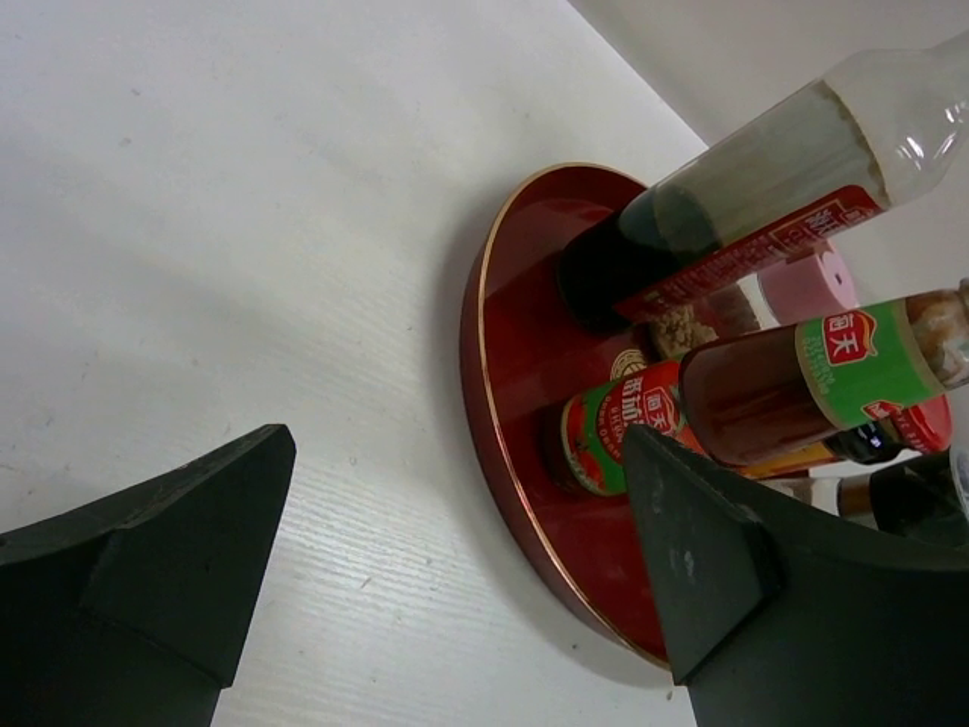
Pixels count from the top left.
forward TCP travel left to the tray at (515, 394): 9.6 cm
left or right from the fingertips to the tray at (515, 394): right
